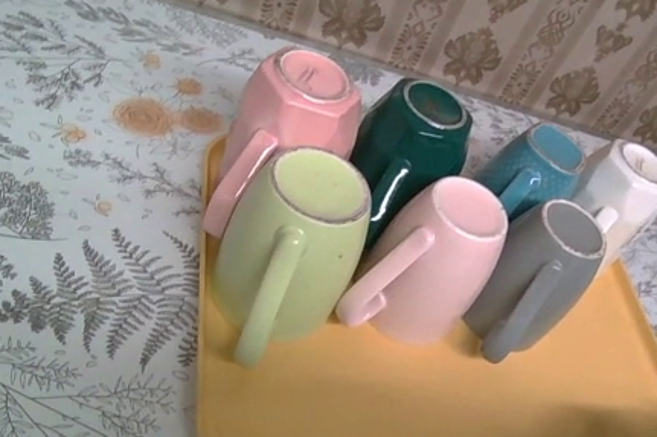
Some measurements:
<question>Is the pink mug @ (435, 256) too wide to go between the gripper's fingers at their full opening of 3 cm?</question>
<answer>yep</answer>
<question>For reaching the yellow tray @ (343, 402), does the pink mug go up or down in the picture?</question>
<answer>down</answer>
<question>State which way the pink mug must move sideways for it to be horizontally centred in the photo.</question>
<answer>left</answer>
